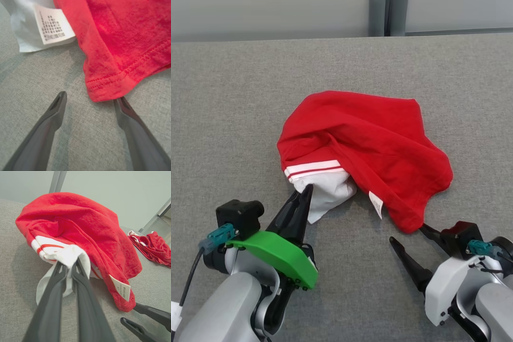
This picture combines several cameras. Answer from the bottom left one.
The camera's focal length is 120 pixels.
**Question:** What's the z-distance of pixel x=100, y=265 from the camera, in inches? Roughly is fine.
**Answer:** roughly 6 in

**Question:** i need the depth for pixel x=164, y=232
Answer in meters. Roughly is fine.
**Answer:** roughly 2.91 m

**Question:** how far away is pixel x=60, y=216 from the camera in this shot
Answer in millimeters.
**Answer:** roughly 148 mm

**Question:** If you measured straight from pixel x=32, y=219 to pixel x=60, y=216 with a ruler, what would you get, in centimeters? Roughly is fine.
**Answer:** roughly 4 cm

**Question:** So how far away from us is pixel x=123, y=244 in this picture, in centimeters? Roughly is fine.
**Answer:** roughly 20 cm

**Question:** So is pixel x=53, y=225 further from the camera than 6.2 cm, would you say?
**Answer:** yes

